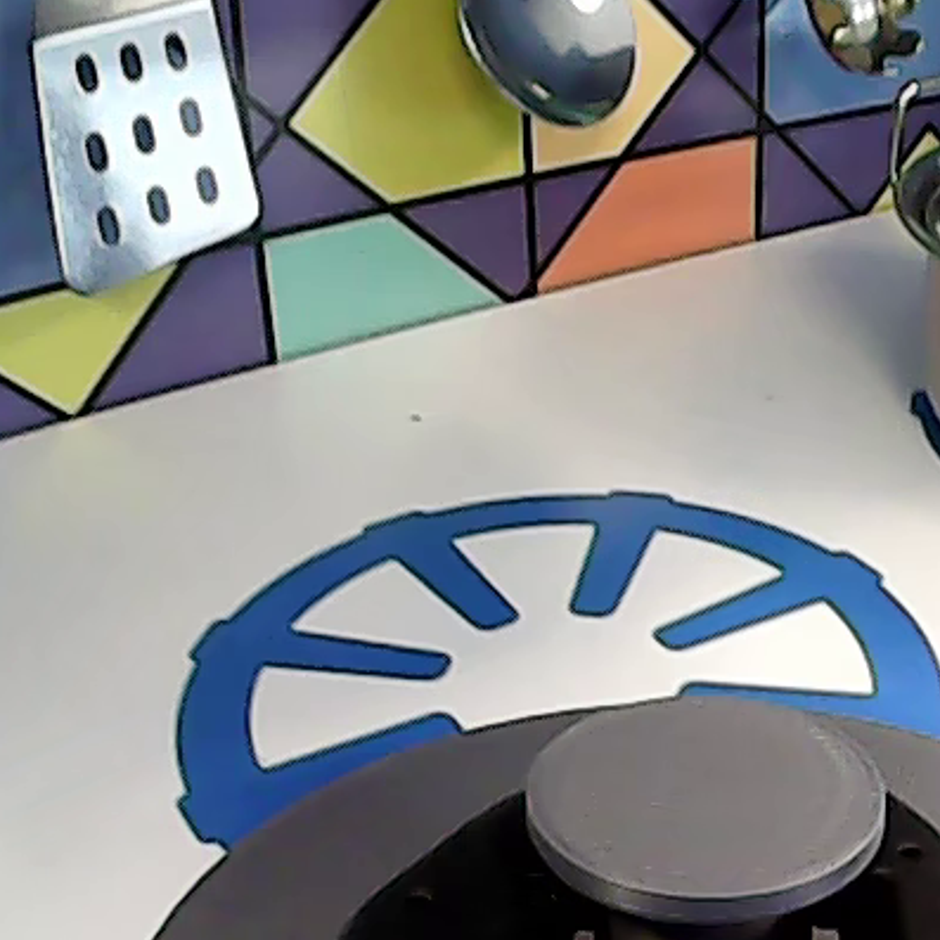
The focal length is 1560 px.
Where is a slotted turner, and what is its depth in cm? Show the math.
Pixel: (147, 164)
Endpoints: (44, 138), (234, 95)
Size in the image = √((234 − 44)² + (138 − 95)²) = 195 px
Actual size ≈ 3.2 cm
Depth = focal length × actual size ÷ size in the image = 1560 × 3.2 ÷ 195 = 25.6 cm
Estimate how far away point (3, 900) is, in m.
0.163
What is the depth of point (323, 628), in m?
0.214
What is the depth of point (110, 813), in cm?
17.8
